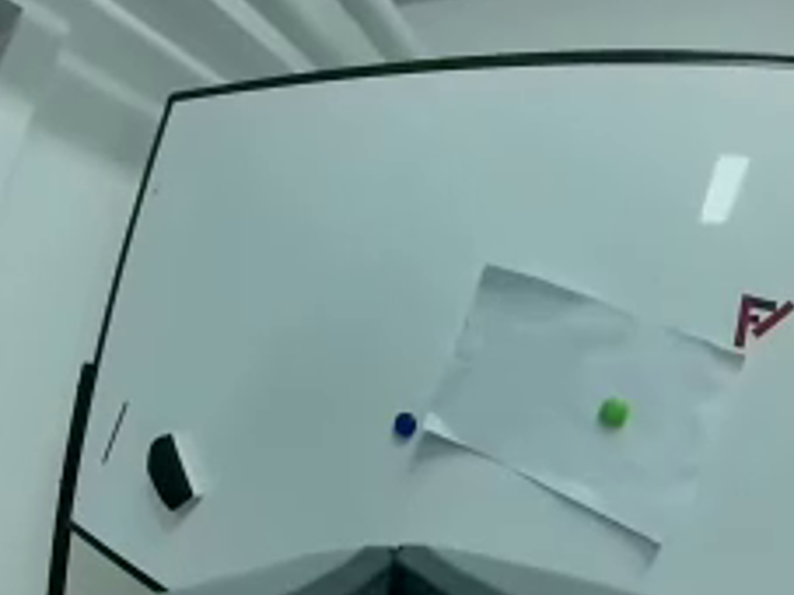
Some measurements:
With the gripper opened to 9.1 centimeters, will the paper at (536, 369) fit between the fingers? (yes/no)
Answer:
No
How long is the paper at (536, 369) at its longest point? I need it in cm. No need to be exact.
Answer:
30 centimeters
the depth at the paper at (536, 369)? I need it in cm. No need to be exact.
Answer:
59 centimeters
